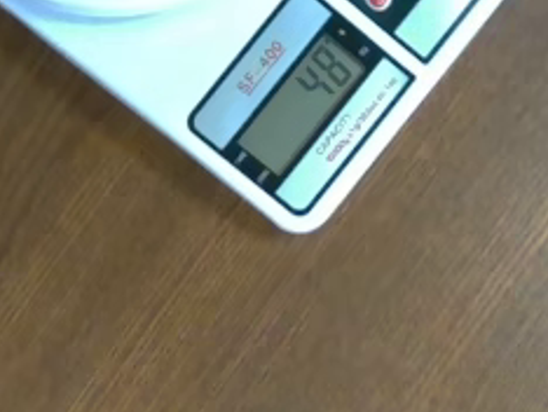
Q1. gripper aperture needed for the display at pixel (329, 73)?
[A] 2.1 cm [B] 1.0 cm
A1. [A] 2.1 cm

Q2. What's the overall length of the display at pixel (329, 73)?
[A] 3.6 cm [B] 5.1 cm
A2. [B] 5.1 cm

Q3. Guess how far the scale is from the lens.
[A] 27.7 cm [B] 49.2 cm
A3. [A] 27.7 cm

